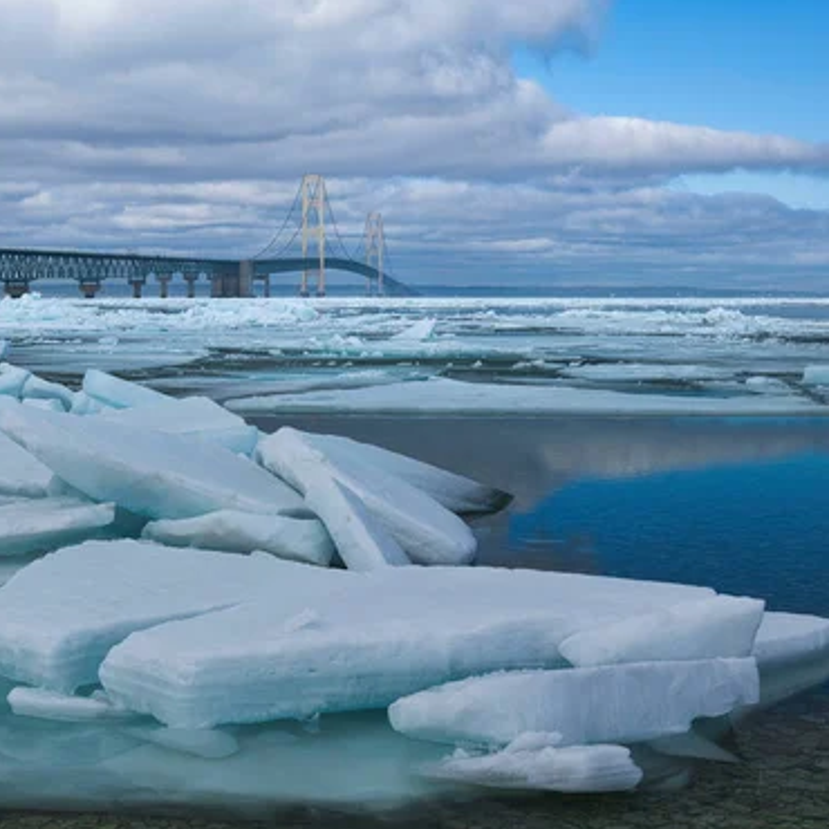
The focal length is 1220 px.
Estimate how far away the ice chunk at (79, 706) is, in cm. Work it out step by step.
Edges: (6, 698), (136, 715)
Real size: about 35.6 cm
Apparent size = sqrt((136 - 6)^2 + (715 - 698)^2) = 131 px
Distance = focal length * real size / apparent size = 1220 * 35.6 / 131 = 331.5 cm
